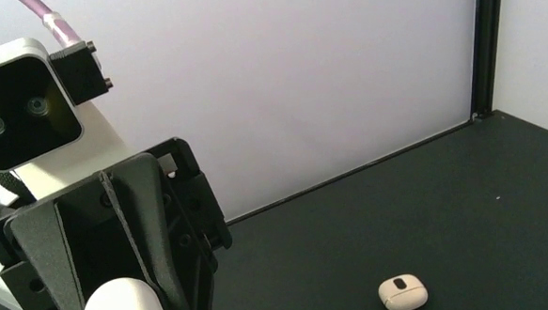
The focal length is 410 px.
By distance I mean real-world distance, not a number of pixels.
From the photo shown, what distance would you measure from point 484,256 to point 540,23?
426mm

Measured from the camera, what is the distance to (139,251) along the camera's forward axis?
14.3cm

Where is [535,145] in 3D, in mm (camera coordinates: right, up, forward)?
(444, 16, 725)

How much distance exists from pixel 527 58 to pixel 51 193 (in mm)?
828

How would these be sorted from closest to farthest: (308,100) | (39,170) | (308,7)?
(39,170) → (308,7) → (308,100)

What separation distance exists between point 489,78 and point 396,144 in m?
0.219

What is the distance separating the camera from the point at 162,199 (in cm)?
16.1

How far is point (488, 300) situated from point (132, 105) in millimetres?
562

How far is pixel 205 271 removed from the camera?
185mm

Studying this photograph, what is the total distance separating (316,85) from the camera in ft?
2.454

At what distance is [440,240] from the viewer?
1.918ft

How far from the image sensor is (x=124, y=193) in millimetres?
160

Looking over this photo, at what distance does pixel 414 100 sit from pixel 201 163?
1.459 feet

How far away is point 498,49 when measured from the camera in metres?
0.815

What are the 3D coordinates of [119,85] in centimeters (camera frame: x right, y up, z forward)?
(-24.0, 10.7, 62.1)

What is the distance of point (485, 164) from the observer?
707 mm

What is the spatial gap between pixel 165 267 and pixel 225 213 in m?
0.660

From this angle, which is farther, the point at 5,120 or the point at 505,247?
the point at 505,247

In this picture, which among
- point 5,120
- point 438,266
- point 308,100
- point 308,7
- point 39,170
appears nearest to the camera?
point 5,120

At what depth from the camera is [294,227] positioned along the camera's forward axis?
2.198 feet

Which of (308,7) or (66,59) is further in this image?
(308,7)

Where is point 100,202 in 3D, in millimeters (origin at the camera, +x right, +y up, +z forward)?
(-76, -21, 171)

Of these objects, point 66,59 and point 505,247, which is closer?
point 66,59
